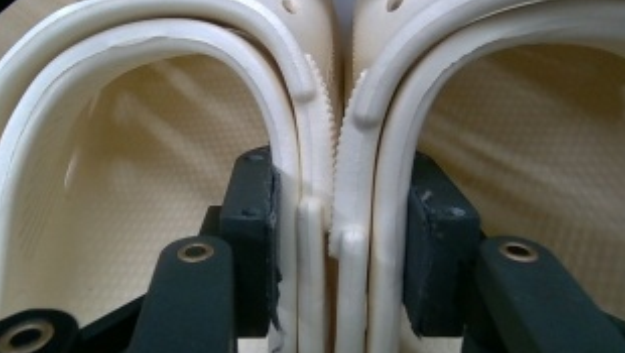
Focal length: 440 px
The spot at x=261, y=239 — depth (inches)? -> Somewhere near 3.0 in.
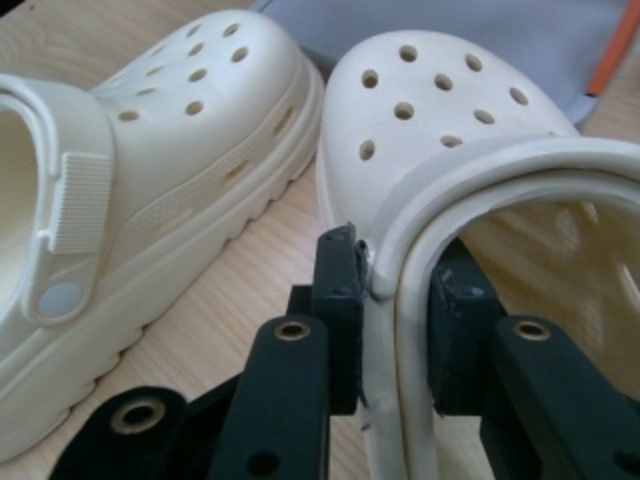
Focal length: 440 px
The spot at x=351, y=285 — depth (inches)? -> Somewhere near 3.1 in.
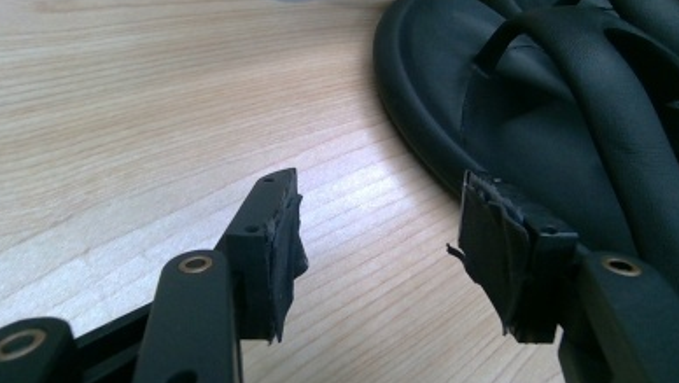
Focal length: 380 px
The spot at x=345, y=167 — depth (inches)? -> Somewhere near 6.6 in.
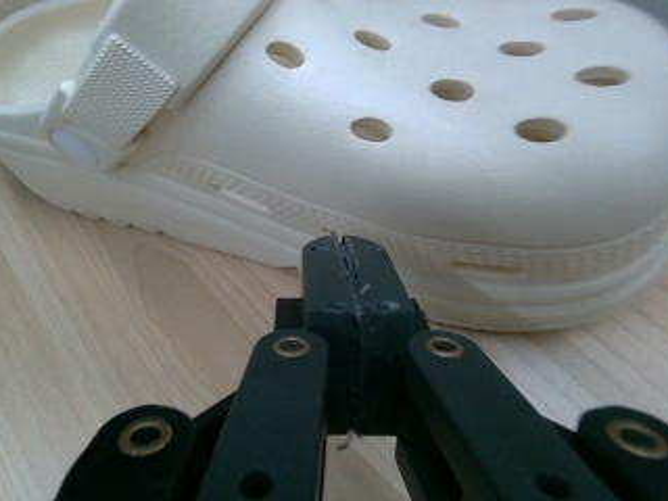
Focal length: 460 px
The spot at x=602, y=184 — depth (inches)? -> Somewhere near 4.1 in.
